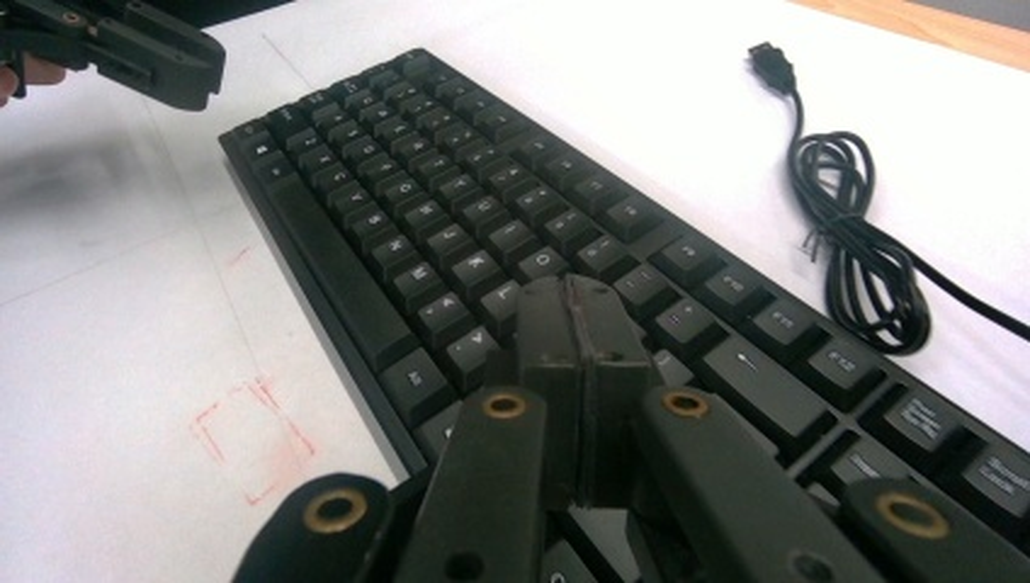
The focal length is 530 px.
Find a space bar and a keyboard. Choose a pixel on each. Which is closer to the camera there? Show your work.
Space bar: pixel (380, 334), depth ≈ 17.4 cm
Keyboard: pixel (426, 202), depth ≈ 21.4 cm
Compare the depths: 17.4 < 21.4
Closer: space bar
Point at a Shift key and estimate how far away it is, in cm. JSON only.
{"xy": [763, 392], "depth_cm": 14.4}
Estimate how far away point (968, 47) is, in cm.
29.7
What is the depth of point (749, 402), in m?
0.143
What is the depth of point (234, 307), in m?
0.214
